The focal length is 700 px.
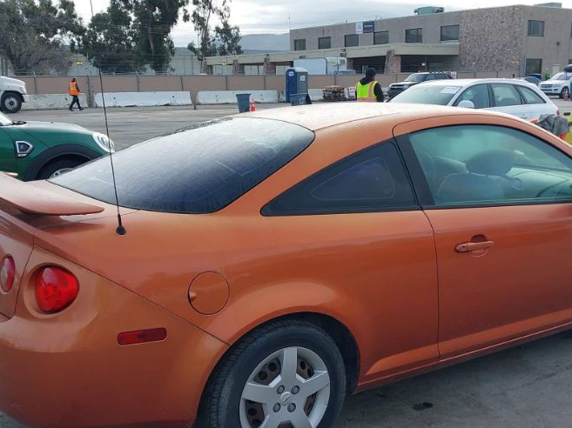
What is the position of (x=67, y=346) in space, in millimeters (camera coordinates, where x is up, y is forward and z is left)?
(-487, 2559, 801)

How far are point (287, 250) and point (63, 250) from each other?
89 centimetres

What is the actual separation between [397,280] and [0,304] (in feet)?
5.64

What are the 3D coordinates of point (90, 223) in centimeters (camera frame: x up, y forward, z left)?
(-4, 281, 78)

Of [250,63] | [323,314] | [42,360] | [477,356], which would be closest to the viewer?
[42,360]

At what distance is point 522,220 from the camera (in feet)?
12.1

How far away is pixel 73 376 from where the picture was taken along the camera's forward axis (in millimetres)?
2577

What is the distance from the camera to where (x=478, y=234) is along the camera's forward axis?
3494 millimetres

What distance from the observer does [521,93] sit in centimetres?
1260

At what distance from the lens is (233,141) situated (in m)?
3.48

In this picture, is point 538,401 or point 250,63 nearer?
point 538,401

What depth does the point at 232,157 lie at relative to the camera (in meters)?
3.28

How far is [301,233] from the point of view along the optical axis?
3.00 metres

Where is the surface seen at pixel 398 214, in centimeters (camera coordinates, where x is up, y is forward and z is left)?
(0, 331, -53)

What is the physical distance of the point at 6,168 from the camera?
7618mm

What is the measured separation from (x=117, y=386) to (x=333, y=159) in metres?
1.39

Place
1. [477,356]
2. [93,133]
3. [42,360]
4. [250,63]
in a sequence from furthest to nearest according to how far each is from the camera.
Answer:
[250,63]
[93,133]
[477,356]
[42,360]

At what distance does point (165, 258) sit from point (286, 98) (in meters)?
40.1

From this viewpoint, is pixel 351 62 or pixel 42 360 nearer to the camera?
pixel 42 360

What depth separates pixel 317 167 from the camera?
3.19m

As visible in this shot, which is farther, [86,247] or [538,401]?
[538,401]

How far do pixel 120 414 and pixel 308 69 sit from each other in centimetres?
5415

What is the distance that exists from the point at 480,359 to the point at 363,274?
62.1 inches
